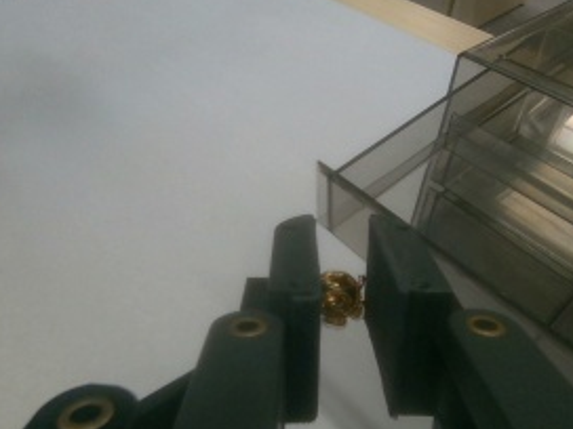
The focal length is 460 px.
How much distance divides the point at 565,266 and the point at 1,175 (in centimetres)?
31.3

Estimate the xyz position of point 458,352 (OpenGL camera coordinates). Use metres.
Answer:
(0.025, -0.020, -0.064)

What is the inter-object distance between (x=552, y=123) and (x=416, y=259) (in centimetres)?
11.4

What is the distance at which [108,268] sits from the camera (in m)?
0.24

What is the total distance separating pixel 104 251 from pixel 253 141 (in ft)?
0.39

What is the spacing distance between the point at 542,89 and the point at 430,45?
256 millimetres

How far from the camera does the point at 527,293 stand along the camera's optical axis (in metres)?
0.20

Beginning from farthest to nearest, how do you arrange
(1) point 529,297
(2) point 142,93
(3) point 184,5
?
(3) point 184,5 → (2) point 142,93 → (1) point 529,297

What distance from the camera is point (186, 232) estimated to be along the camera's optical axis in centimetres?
25.4

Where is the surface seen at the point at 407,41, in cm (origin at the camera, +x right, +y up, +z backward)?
(10.5, 15.0, -39.3)

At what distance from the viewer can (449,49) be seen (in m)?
0.41

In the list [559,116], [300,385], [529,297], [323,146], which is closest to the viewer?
[300,385]

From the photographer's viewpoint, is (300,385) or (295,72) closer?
(300,385)

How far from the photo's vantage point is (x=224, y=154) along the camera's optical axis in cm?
29.7

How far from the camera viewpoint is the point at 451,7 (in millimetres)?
1540

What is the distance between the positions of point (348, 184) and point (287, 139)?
17.5cm

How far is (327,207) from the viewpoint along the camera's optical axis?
15.3 centimetres

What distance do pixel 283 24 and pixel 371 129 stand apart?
16.8 centimetres

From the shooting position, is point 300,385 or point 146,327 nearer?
point 300,385

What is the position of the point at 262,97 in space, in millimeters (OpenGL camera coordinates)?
(-17, 86, -340)

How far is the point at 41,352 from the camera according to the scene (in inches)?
8.15

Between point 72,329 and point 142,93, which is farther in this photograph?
point 142,93

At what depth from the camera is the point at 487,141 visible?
7.24 inches
